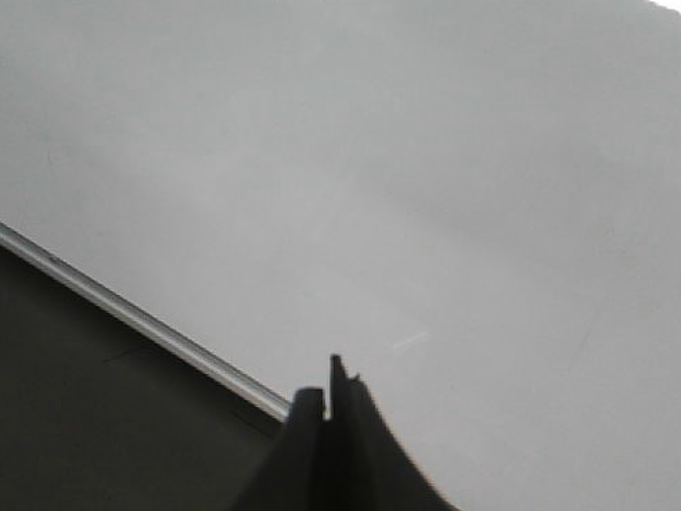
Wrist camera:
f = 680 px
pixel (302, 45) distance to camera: 394 mm
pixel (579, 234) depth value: 367 mm
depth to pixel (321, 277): 437 mm
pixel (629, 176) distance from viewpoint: 349 mm
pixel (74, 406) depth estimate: 1184 mm
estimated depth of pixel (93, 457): 1142 mm
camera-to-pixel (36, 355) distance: 1225 mm
